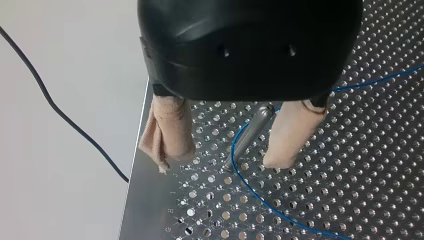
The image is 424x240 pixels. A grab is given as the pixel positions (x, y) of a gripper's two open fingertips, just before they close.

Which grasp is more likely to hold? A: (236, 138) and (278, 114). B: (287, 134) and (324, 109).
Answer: A

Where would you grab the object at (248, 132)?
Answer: [[247, 112], [266, 139]]

